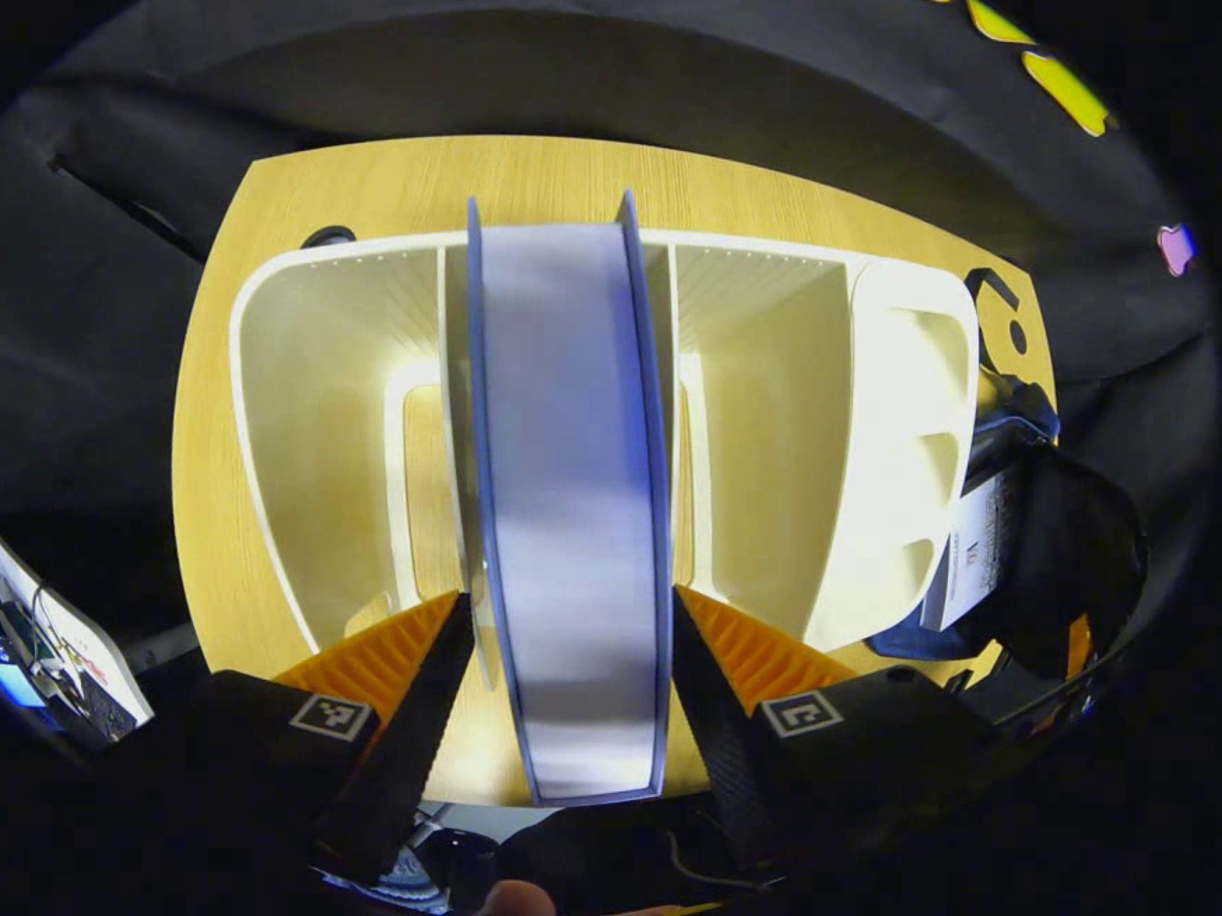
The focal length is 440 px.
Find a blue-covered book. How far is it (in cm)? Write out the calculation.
Position in the image: (571, 512)
Edges: (475, 505), (668, 493)
Size in the image = √((668 - 475)² + (505 - 493)²) = 193 px
True size ≈ 5.1 cm
Depth = focal length × true size / size in the image = 440 × 5.1 / 193 = 11.6 cm
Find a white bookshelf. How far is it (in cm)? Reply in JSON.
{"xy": [776, 469], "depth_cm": 22.2}
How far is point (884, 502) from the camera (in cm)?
16.8
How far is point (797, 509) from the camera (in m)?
0.20
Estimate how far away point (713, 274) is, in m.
0.17
